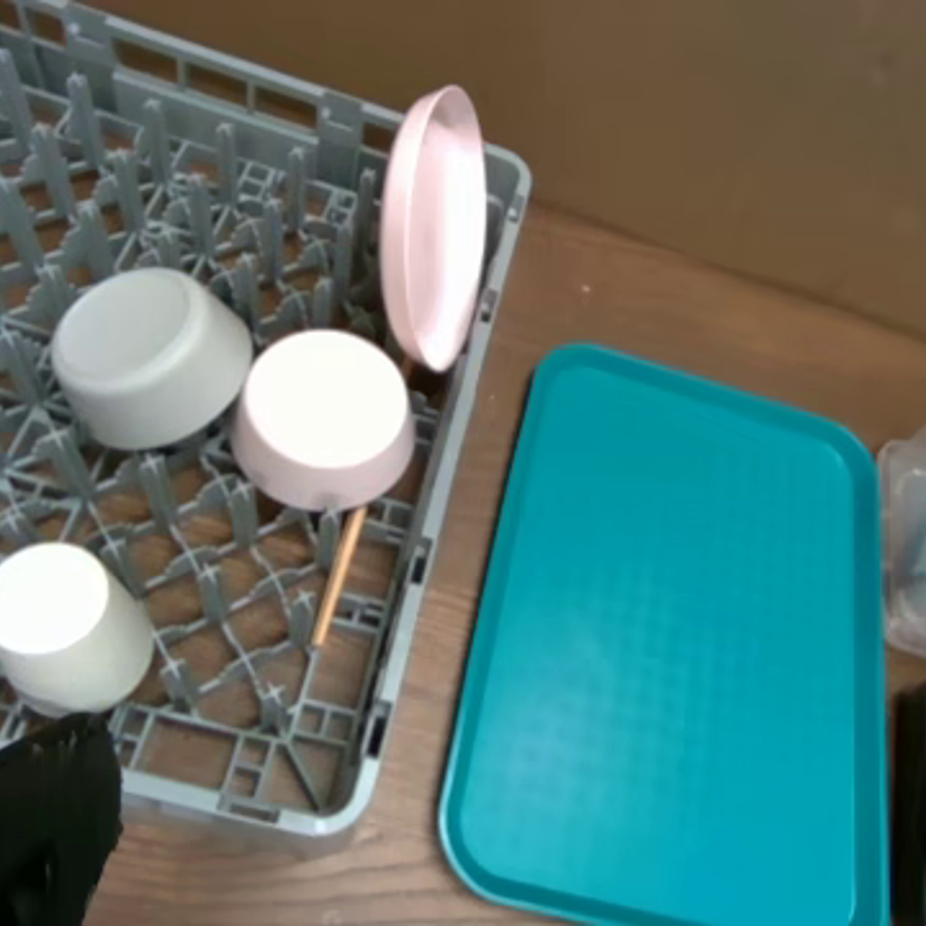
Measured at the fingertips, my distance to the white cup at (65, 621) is 37 centimetres.
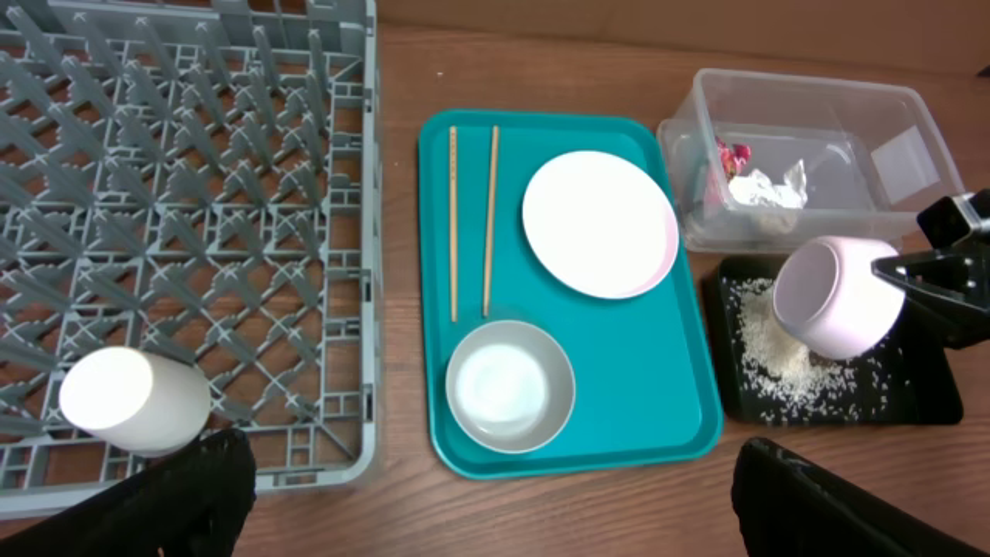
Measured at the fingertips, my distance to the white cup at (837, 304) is 44 centimetres.
